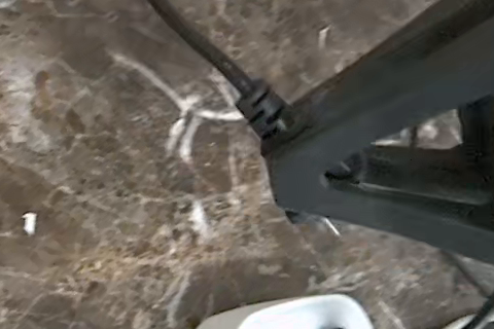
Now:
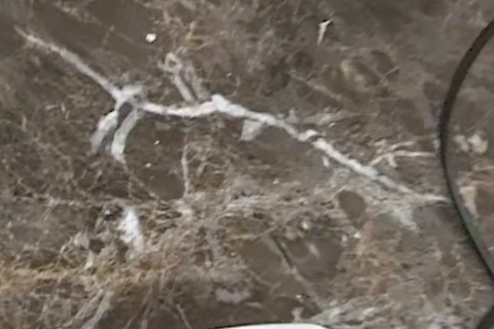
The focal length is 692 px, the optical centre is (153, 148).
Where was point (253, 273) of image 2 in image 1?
[282, 250]
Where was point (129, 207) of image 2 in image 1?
[196, 201]
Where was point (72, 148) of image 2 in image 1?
[154, 153]
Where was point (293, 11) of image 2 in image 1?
[302, 21]
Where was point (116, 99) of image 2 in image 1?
[182, 108]
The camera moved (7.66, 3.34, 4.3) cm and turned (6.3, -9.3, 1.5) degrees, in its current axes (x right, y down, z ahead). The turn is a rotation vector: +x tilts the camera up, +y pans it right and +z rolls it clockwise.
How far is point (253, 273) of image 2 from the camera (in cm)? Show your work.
Same point in image 1: (282, 250)
Lens distortion: small, but non-square pixels can throw off triangulation
Estimated depth ≈ 26.7 cm
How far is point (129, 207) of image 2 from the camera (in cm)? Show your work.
Same point in image 1: (196, 201)
Lens distortion: small
Corrected for the turn = (196, 201) rotated by (-6.3, 9.3, -1.5) degrees = (315, 278)
Disparity in x = 315 − 129 = 186 px
Pixels from centre = 315 − 153 = 162 px
Depth = (focal length × move right − pixels from centre × move ahead) ÷ disparity = (692 × 7.66 − 162 × 4.3) ÷ 186 = (5300.72 − 696.6) ÷ 186 = 4604.12 ÷ 186 = 24.8 cm
